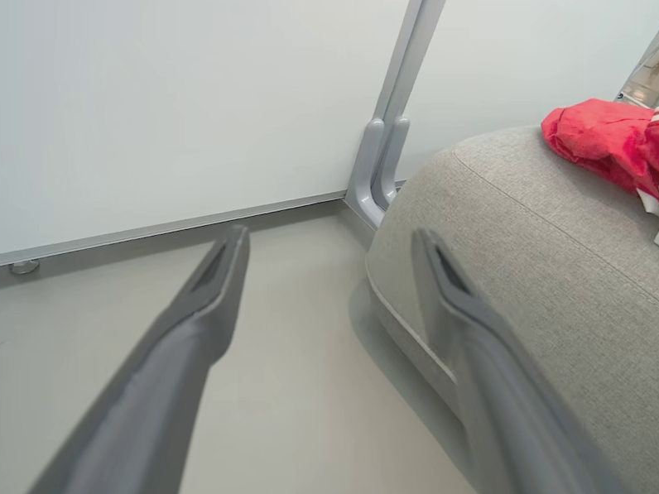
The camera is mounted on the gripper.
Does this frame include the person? No.
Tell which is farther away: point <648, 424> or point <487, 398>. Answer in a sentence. In terms of distance to the camera, between point <648, 424> and point <487, 398> the larger belongs to point <648, 424>.
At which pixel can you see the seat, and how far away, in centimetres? <576, 331>, 36.1 cm
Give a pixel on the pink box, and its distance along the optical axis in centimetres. I can't tell, because I don't see any pink box.
